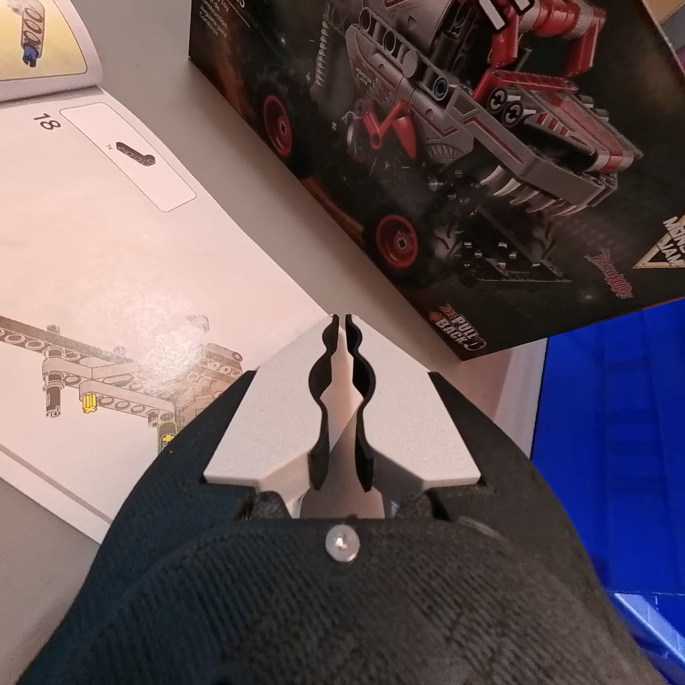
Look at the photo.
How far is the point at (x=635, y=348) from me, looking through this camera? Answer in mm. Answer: around 215 millimeters
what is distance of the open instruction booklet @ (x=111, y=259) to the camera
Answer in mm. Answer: around 117 millimeters
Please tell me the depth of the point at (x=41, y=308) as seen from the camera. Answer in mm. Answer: around 102 millimeters
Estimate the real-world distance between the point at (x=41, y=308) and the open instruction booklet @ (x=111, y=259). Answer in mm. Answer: around 30 millimeters
